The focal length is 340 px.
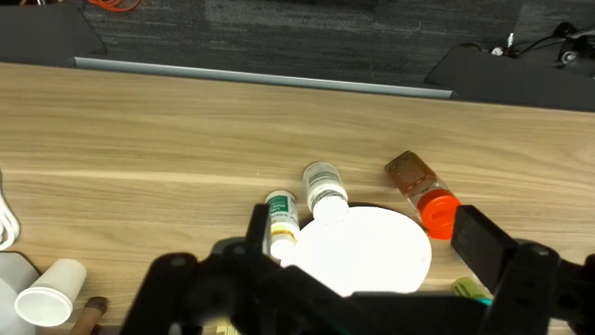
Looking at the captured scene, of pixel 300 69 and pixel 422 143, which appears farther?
pixel 300 69

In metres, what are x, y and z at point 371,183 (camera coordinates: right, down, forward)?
(0.096, 0.019, 0.452)

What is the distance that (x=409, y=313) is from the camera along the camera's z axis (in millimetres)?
89

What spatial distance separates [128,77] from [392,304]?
377 mm

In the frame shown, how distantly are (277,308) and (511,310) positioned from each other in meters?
0.056

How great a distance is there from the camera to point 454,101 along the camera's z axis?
41.2cm

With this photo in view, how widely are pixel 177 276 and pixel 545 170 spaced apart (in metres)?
0.515

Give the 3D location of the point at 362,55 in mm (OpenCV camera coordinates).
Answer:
(264, -474, 1418)

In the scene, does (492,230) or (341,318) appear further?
(492,230)

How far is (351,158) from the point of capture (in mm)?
434

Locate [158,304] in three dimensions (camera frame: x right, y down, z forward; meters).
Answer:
(-0.037, 0.035, 0.089)

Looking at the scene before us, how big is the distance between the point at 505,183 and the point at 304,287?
0.469m

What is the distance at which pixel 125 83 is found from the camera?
0.375 meters

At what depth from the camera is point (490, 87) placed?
40.12 inches

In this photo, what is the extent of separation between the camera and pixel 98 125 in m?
0.393

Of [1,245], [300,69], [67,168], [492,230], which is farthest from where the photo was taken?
[300,69]

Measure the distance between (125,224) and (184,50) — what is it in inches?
43.29

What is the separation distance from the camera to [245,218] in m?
0.461

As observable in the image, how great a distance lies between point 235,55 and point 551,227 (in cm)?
122.0

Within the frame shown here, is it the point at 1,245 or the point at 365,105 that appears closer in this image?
the point at 365,105

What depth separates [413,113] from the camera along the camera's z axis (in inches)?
16.23

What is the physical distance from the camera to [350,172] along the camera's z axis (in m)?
0.442

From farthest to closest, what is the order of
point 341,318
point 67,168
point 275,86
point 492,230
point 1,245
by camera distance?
point 1,245 > point 67,168 > point 275,86 > point 492,230 > point 341,318
